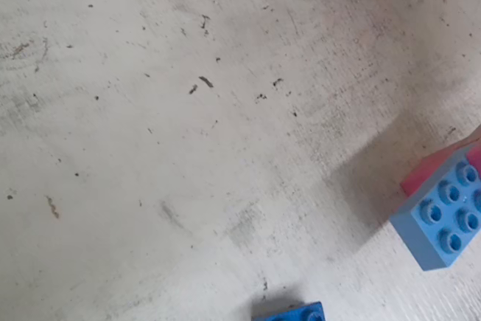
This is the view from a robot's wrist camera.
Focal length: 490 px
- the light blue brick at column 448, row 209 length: 5cm
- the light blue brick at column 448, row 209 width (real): 3cm
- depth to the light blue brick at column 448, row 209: 24cm
